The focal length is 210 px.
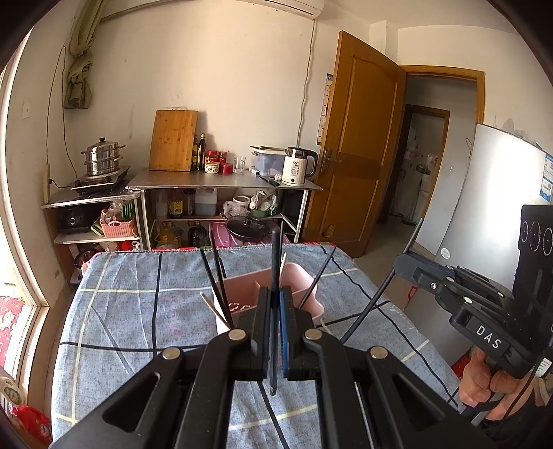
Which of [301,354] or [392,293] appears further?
[392,293]

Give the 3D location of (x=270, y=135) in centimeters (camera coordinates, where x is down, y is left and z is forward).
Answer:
(-77.7, 2.4, 149.1)

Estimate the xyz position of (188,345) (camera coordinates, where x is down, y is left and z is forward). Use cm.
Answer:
(18.4, 14.4, 30.9)

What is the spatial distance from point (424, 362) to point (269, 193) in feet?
4.724

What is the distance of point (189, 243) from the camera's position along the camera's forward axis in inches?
61.32

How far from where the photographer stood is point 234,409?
226mm

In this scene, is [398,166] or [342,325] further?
[398,166]

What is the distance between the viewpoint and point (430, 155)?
2.695 meters

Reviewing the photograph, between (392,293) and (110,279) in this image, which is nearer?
(110,279)

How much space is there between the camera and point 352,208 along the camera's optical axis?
169.1 cm

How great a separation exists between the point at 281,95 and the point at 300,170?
2.249ft

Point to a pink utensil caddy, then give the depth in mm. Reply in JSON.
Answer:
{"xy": [241, 294], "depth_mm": 308}

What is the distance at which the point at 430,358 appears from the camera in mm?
308

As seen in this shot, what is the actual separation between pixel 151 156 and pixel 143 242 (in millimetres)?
594

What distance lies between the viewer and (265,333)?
0.081 metres

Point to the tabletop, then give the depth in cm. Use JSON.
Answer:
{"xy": [138, 304], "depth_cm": 35.7}

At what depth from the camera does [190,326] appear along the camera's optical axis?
34.3cm

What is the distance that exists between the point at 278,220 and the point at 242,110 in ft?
2.962

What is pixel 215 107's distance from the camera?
125.2cm
